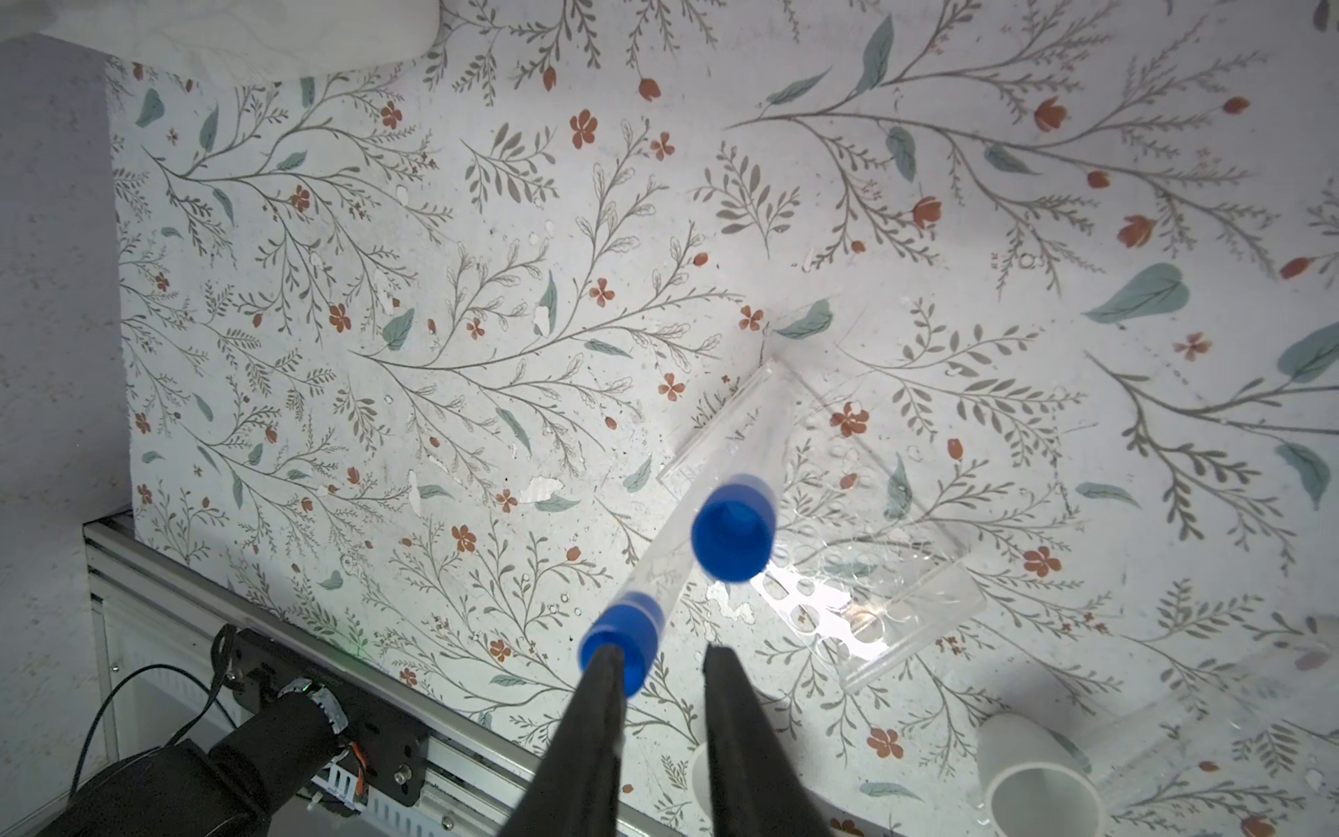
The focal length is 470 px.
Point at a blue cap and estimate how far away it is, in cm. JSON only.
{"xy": [736, 518], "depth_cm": 8.8}
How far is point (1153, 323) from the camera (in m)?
0.192
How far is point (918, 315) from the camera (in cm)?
21.6
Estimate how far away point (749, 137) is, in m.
0.225
